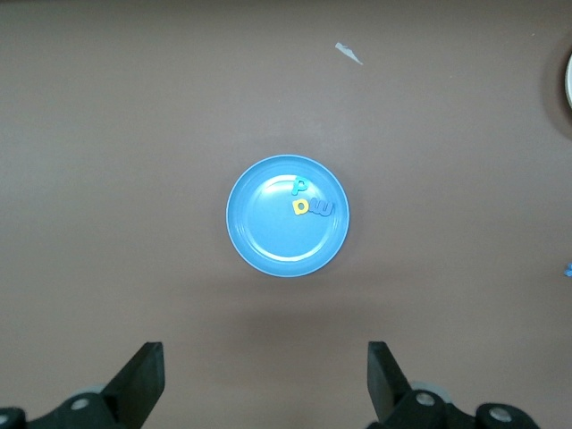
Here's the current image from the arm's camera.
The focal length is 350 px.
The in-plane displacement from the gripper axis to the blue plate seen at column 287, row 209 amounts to 7mm to the right and 41mm up.
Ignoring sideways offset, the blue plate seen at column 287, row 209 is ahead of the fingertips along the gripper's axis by 414mm.
